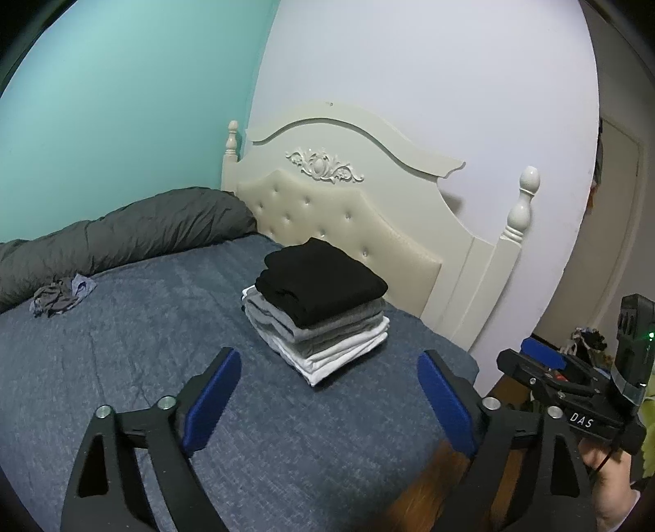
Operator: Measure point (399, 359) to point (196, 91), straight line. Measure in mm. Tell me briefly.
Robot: 1428mm
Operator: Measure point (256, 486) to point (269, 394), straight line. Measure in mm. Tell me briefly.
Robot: 216mm
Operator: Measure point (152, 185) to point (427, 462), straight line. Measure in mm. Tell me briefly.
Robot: 1467mm
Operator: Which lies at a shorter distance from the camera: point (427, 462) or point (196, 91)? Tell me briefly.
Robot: It looks like point (427, 462) is nearer.
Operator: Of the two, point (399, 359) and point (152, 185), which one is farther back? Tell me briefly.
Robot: I'd go with point (152, 185).
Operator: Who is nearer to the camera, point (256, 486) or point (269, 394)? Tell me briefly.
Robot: That would be point (256, 486).
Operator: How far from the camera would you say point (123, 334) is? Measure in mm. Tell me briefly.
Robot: 516mm or so.
